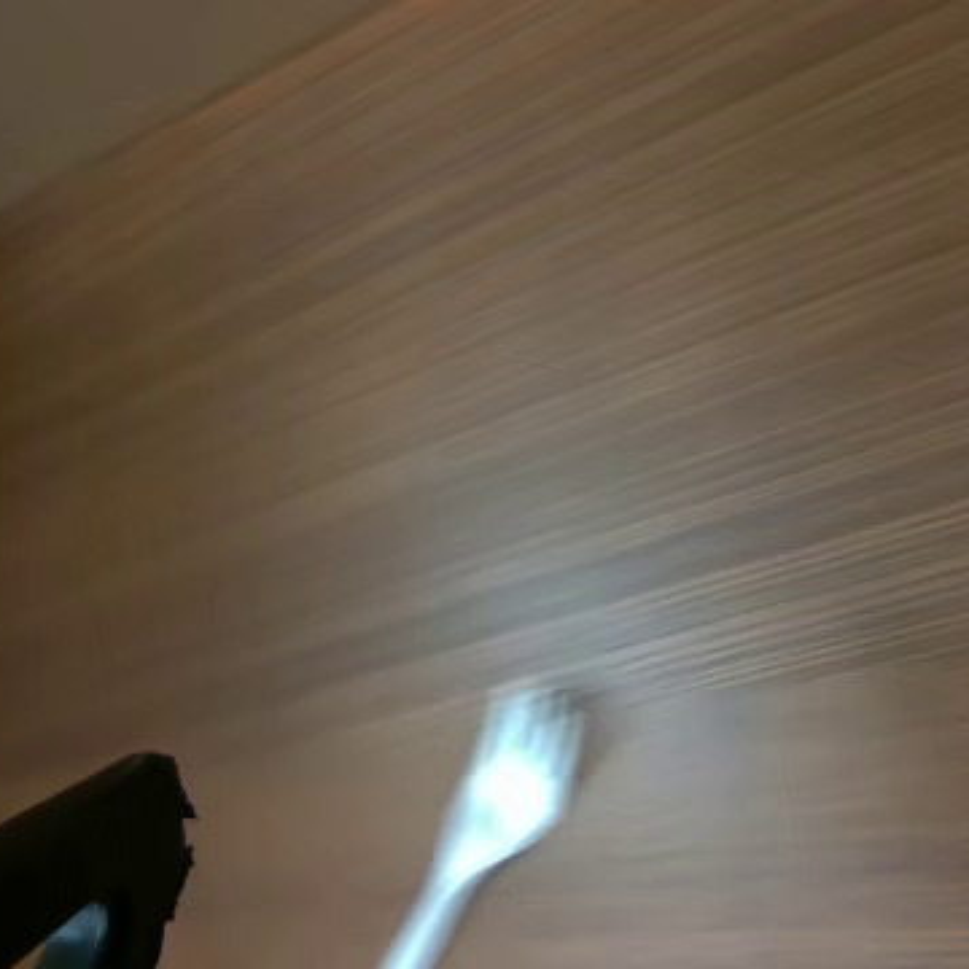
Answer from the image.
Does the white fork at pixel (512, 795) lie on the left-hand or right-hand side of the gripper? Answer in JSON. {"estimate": "left"}
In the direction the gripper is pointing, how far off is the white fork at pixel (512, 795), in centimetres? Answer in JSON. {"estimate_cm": 12.7}
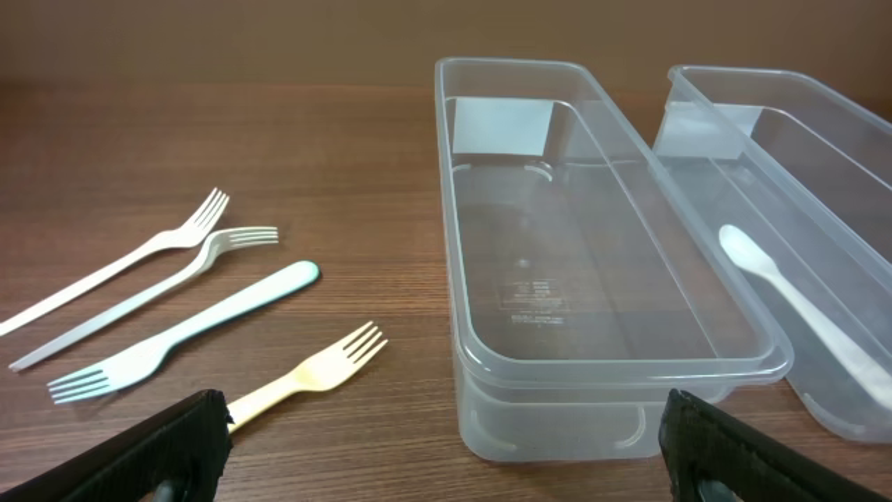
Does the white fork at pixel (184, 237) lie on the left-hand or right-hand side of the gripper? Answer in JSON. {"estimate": "left"}
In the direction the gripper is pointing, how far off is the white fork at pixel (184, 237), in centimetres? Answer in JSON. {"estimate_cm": 23.7}
